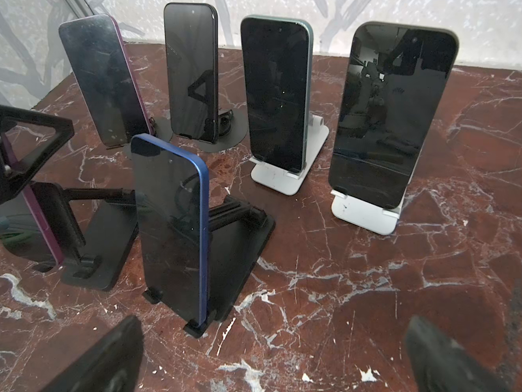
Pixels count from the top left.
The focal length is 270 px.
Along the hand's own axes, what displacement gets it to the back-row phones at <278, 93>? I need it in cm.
right: 0.3, then up: 3.8, then forward: 20.6
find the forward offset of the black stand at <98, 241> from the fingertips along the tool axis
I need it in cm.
19.8
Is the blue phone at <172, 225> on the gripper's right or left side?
left
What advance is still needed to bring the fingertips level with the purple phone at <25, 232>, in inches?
4.8
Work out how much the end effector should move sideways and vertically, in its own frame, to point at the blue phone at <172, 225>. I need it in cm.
left: 7.6, then down: 3.2
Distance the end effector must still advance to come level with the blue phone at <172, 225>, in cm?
10.0
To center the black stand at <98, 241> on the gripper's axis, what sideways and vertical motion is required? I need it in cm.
left: 21.8, then down: 12.8
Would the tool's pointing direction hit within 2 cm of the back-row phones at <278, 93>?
No.
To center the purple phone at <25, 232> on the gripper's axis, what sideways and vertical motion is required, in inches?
left: 8.5, then down: 2.2
